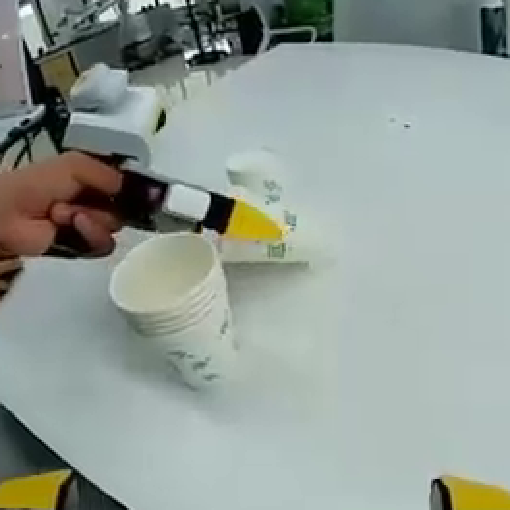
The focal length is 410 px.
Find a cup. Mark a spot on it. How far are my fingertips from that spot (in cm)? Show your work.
Where the fingertips would meet: pixel (285, 448), depth ≈ 12.8 cm
Cup: pixel (169, 286), depth ≈ 28.7 cm
Forward = object depth - fingertip depth = 28.7 - 12.8 = 15.9 cm
Right of the fingertips ≈ -7.1 cm
Down from the fingertips ≈ -5.3 cm
Total distance = √(forward² + right² + down²) = √(15.9² + (-7.1)² + (-5.3)²) = 18.2 cm
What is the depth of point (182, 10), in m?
4.281
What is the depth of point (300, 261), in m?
0.383
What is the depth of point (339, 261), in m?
0.377
